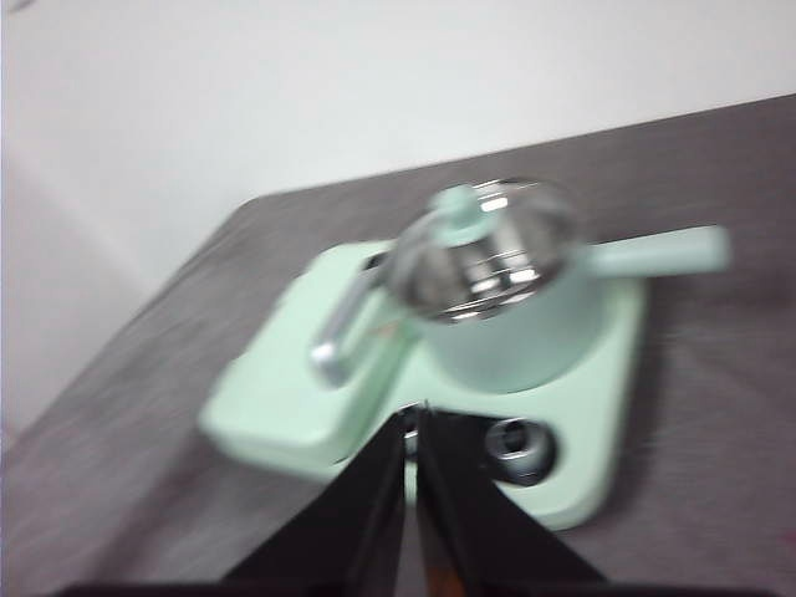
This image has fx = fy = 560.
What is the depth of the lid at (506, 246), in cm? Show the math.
Actual size ≈ 15.4 cm
Edges: (386, 265), (579, 235)
Size in the image = sqrt((579 - 386)^2 + (265 - 235)^2) = 195 px
Depth = focal length * actual size / size in the image = 560 * 15.4 / 195 = 44.2 cm
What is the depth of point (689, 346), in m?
0.45
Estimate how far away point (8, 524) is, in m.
0.66
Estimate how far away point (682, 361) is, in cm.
44.2
